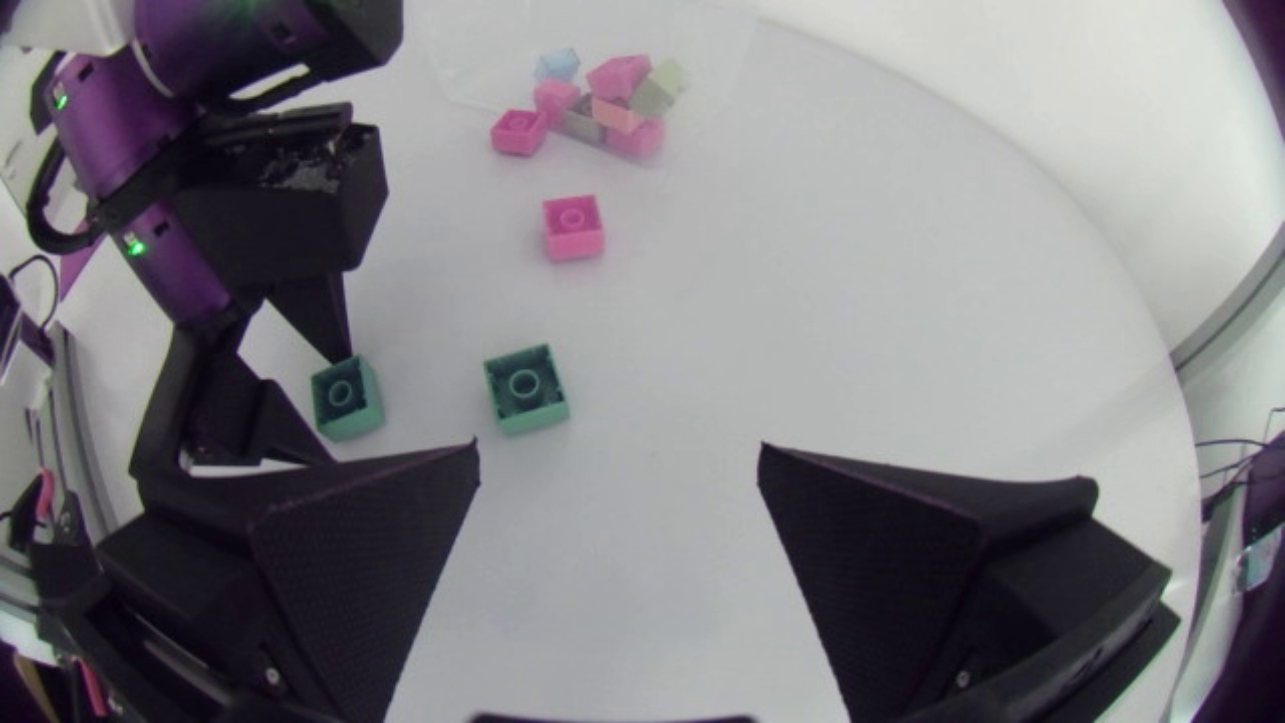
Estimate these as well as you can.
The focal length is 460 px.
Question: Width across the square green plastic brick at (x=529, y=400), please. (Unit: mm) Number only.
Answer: 32

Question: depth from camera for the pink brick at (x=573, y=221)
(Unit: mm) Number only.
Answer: 254

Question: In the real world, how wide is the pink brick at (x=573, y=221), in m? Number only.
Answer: 0.031

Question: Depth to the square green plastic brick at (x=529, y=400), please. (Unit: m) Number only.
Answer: 0.195

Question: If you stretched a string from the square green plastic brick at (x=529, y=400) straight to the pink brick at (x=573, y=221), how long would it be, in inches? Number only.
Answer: 4.4

